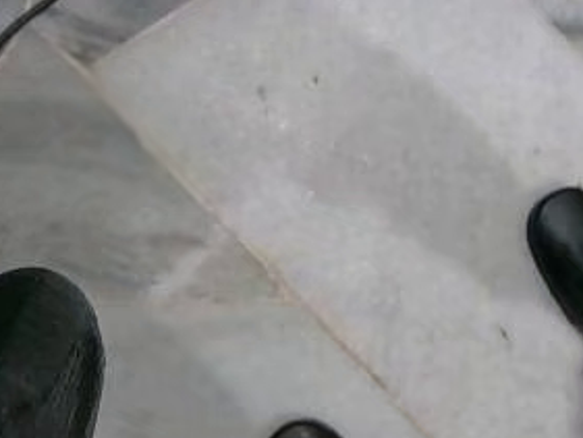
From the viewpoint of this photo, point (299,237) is 64cm away.
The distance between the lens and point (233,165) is 65cm.
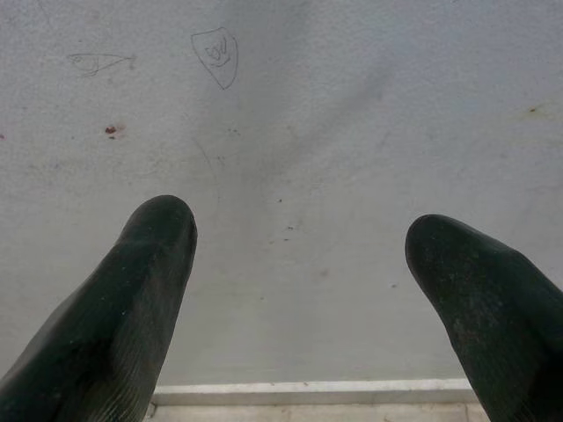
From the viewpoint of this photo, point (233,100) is 29cm away.
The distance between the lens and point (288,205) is 37cm.
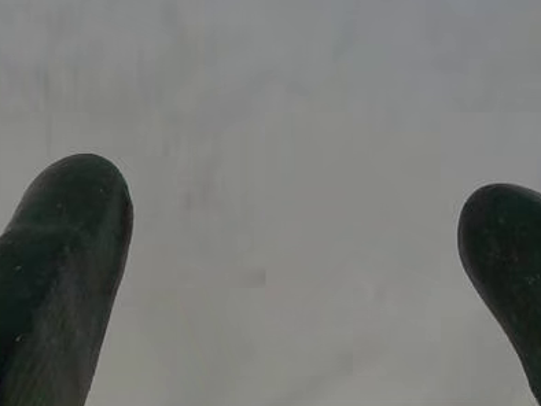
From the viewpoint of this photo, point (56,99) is 28cm away.
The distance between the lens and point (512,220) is 9cm.
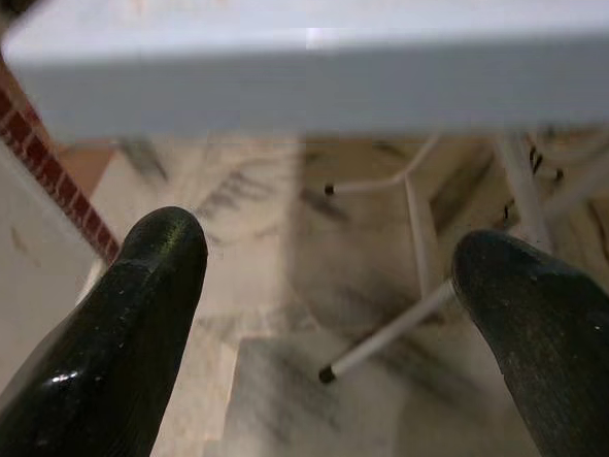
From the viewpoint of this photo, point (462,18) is 16cm away.
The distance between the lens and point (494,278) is 9cm.
